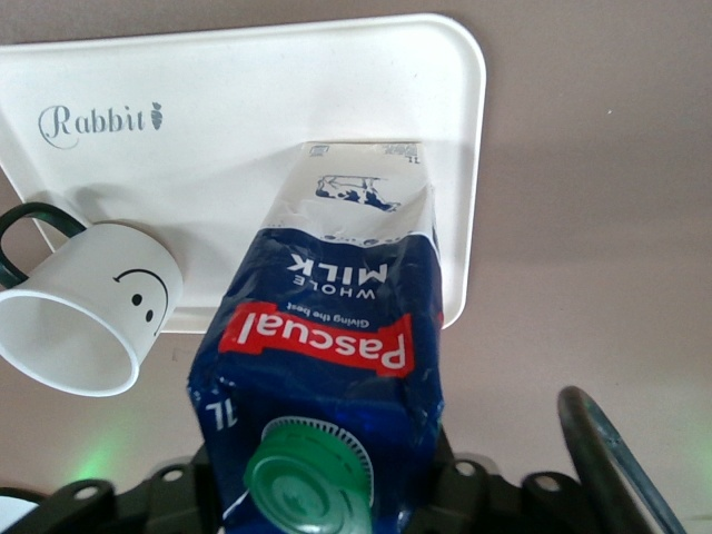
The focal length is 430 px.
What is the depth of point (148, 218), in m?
0.309
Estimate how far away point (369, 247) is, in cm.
15.1
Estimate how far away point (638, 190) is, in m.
0.270
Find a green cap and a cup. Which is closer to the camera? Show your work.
Green cap: pixel (307, 483), depth ≈ 9.5 cm
Cup: pixel (80, 299), depth ≈ 24.7 cm
Comparison: 9.5 < 24.7
Closer to the camera: green cap
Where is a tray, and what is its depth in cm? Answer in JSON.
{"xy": [171, 136], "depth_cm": 27.0}
